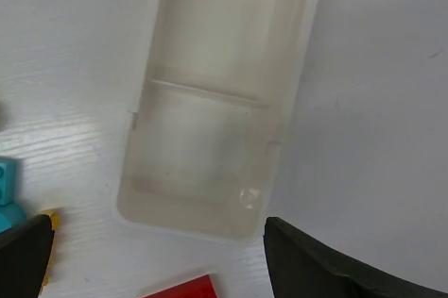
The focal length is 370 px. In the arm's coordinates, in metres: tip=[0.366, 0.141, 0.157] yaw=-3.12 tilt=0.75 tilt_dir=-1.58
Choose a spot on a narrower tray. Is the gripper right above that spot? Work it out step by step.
Narrower tray: pixel (214, 134)
Going straight down, the gripper lands at: (160, 179)
Gap right in the image ≈ 0.042 m
Gap up in the image ≈ 0.034 m
Image right, in the arm's axes = (cos(yaw), sin(yaw)) = (cos(-3.12), sin(-3.12)) = (-1.000, -0.022)
Image up, in the arm's axes = (-sin(yaw), cos(yaw)) = (0.022, -1.000)
Move = gap right × image right + gap up × image up = 0.042 × (-1.000, -0.022) + 0.034 × (0.022, -1.000) = (-0.041, -0.035) m
New position = tip + move = (0.366, 0.141) + (-0.041, -0.035) = (0.325, 0.106) m
Distance to move = √((-0.041)² + (-0.035)²) = 0.054 m
Lined up (within 0.02 m)? 0.054 ≥ 0.02, so no
